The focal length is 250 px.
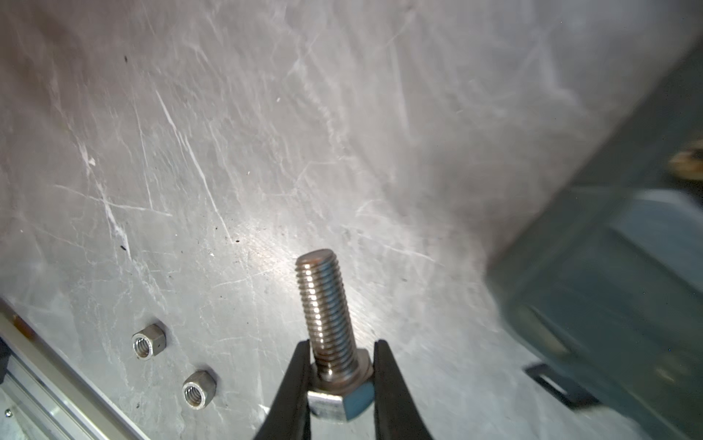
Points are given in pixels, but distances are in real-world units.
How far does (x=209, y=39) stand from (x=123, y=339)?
0.261 metres

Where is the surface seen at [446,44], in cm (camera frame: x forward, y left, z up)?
(13.9, -5.8, 9.0)

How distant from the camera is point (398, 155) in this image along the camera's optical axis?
15.3 centimetres

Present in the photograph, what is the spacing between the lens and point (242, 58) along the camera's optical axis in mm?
170

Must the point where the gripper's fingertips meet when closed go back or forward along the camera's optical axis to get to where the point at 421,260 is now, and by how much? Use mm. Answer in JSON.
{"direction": "forward", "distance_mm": 63}

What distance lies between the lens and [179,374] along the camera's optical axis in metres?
0.221

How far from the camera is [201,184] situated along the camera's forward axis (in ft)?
0.624

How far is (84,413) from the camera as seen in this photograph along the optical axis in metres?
0.268

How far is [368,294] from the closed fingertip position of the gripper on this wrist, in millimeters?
77

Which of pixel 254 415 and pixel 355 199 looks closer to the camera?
pixel 355 199

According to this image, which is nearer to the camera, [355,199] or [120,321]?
[355,199]

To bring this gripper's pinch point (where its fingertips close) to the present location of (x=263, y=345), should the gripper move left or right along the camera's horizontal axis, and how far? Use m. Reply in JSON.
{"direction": "left", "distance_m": 0.063}

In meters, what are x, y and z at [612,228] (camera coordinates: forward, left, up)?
(0.092, -0.101, -0.005)

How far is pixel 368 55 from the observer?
150 millimetres

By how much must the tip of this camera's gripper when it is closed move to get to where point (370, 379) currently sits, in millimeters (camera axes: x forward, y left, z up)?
(-13, -10, 0)

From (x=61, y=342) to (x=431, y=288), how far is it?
0.373m

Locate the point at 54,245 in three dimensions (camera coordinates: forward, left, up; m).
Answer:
(0.240, 0.283, -0.029)

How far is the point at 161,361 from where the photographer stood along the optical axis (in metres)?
0.224

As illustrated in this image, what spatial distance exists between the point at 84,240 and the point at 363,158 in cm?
27.1

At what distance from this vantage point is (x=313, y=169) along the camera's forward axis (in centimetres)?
16.7

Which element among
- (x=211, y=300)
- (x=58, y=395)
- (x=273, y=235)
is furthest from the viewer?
(x=58, y=395)

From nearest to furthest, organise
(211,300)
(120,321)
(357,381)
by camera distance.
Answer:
(357,381), (211,300), (120,321)

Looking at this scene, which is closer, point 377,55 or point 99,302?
point 377,55

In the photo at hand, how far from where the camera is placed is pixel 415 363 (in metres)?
0.167

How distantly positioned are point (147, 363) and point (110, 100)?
0.719 ft

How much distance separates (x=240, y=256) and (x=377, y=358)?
142 mm

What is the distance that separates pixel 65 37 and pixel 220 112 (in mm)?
161
